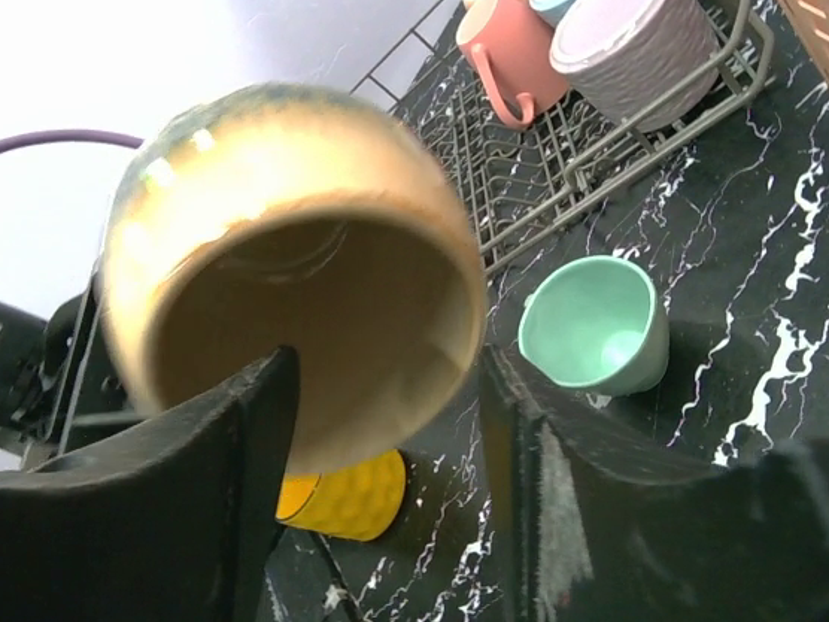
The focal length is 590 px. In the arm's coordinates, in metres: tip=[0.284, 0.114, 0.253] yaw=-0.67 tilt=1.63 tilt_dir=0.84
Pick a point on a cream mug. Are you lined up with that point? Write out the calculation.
Cream mug: at (294, 267)
Going straight down, the gripper lands at: (389, 353)
Error right in the image: about -0.039 m
Error up in the image: about 0.054 m
Image right, in the arm's axes = (cos(yaw), sin(yaw)) = (cos(-0.67), sin(-0.67)) = (0.784, -0.621)
Image up, in the arm's axes = (-sin(yaw), cos(yaw)) = (0.621, 0.784)
Move = error right * image right + error up * image up = -0.039 * (0.784, -0.621) + 0.054 * (0.621, 0.784) = (0.003, 0.067) m
Goal = tip + move = (0.284, 0.114) + (0.003, 0.067) = (0.287, 0.181) m
Distance to move = sqrt(0.003^2 + 0.067^2) = 0.067 m
Lined up (within 0.02 m)? 0.067 >= 0.02, so no
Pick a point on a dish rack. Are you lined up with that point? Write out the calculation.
Dish rack: at (540, 170)
Going straight down, the gripper lands at: (389, 353)
Error right in the image: about -0.053 m, ignoring height (the point only appears right of the landing spot because of the viewpoint)
Error up in the image: about 0.369 m
Image right, in the arm's axes = (cos(yaw), sin(yaw)) = (cos(-0.67), sin(-0.67)) = (0.784, -0.621)
Image up, in the arm's axes = (-sin(yaw), cos(yaw)) = (0.621, 0.784)
Move = error right * image right + error up * image up = -0.053 * (0.784, -0.621) + 0.369 * (0.621, 0.784) = (0.188, 0.322) m
Goal = tip + move = (0.284, 0.114) + (0.188, 0.322) = (0.472, 0.436) m
Distance to move = sqrt(0.188^2 + 0.322^2) = 0.373 m
Lined up (within 0.02 m)? 0.373 >= 0.02, so no
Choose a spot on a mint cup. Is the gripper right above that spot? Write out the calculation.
Mint cup: at (595, 324)
Going straight down, the gripper lands at: (389, 353)
Error right in the image: about -0.037 m, ignoring height (the point only appears right of the landing spot because of the viewpoint)
Error up in the image: about 0.159 m
Image right, in the arm's axes = (cos(yaw), sin(yaw)) = (cos(-0.67), sin(-0.67)) = (0.784, -0.621)
Image up, in the arm's axes = (-sin(yaw), cos(yaw)) = (0.621, 0.784)
Move = error right * image right + error up * image up = -0.037 * (0.784, -0.621) + 0.159 * (0.621, 0.784) = (0.070, 0.148) m
Goal = tip + move = (0.284, 0.114) + (0.070, 0.148) = (0.354, 0.262) m
Distance to move = sqrt(0.070^2 + 0.148^2) = 0.164 m
Lined up (within 0.02 m)? 0.164 >= 0.02, so no
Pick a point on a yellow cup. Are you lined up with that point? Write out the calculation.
Yellow cup: at (343, 494)
Going straight down, the gripper lands at: (389, 353)
Error right in the image: about -0.255 m
Error up in the image: about 0.108 m, ignoring height (the point only appears below the landing spot because of the viewpoint)
Image right, in the arm's axes = (cos(yaw), sin(yaw)) = (cos(-0.67), sin(-0.67)) = (0.784, -0.621)
Image up, in the arm's axes = (-sin(yaw), cos(yaw)) = (0.621, 0.784)
Move = error right * image right + error up * image up = -0.255 * (0.784, -0.621) + 0.108 * (0.621, 0.784) = (-0.133, 0.243) m
Goal = tip + move = (0.284, 0.114) + (-0.133, 0.243) = (0.151, 0.357) m
Distance to move = sqrt((-0.133)^2 + 0.243^2) = 0.277 m
Lined up (within 0.02 m)? 0.277 >= 0.02, so no
